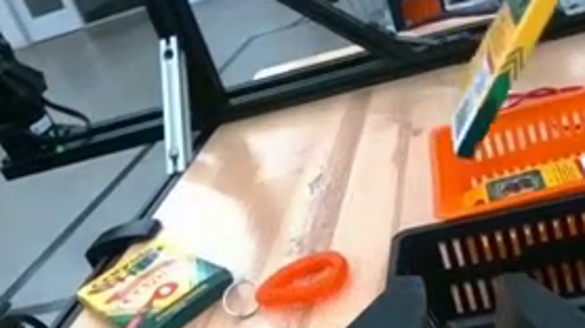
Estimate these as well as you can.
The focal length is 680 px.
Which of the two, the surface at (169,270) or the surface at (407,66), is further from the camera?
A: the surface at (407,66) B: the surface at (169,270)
A: the surface at (407,66)
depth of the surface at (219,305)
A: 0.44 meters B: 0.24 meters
A: 0.44 meters
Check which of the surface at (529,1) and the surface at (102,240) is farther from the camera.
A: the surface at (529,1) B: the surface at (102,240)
B: the surface at (102,240)
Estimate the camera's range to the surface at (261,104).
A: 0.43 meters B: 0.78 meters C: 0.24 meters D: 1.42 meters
B: 0.78 meters
